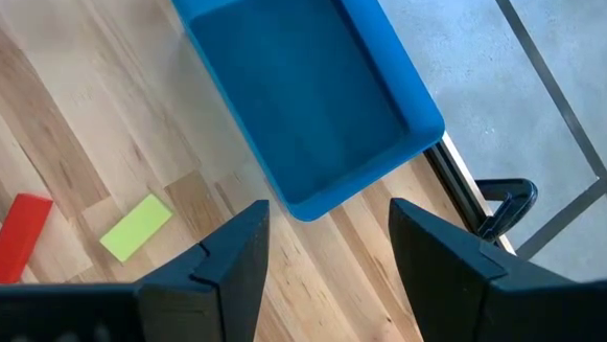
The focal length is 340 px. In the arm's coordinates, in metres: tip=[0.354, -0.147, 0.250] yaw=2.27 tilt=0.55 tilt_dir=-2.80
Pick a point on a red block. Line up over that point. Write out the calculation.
Red block: at (13, 248)
Going straight down, the gripper lands at: (257, 209)
Offset right in the picture ≈ -0.215 m
Offset up in the picture ≈ -0.035 m
Picture right, in the arm's axes = (cos(yaw), sin(yaw)) = (cos(2.27), sin(2.27)) = (-0.644, 0.765)
Picture up, in the arm's axes = (-sin(yaw), cos(yaw)) = (-0.765, -0.644)
Move = offset right × picture right + offset up × picture up = -0.215 × (-0.644, 0.765) + (-0.035) × (-0.765, -0.644) = (0.165, -0.142) m
Target = tip + move = (0.354, -0.147) + (0.165, -0.142) = (0.519, -0.289) m
Length of the move = √(0.165² + (-0.142)²) = 0.218 m
Lined up before moving (within 0.02 m)? 0.218 ≥ 0.02, so no
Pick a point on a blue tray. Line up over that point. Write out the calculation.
Blue tray: at (293, 37)
Going straight down, the gripper lands at: (257, 209)
Offset right in the picture ≈ 0.035 m
Offset up in the picture ≈ 0.198 m
Picture right, in the arm's axes = (cos(yaw), sin(yaw)) = (cos(2.27), sin(2.27)) = (-0.644, 0.765)
Picture up, in the arm's axes = (-sin(yaw), cos(yaw)) = (-0.765, -0.644)
Move = offset right × picture right + offset up × picture up = 0.035 × (-0.644, 0.765) + 0.198 × (-0.765, -0.644) = (-0.174, -0.101) m
Target = tip + move = (0.354, -0.147) + (-0.174, -0.101) = (0.180, -0.248) m
Length of the move = √((-0.174)² + (-0.101)²) = 0.201 m
Lined up before moving (within 0.02 m)? 0.201 ≥ 0.02, so no
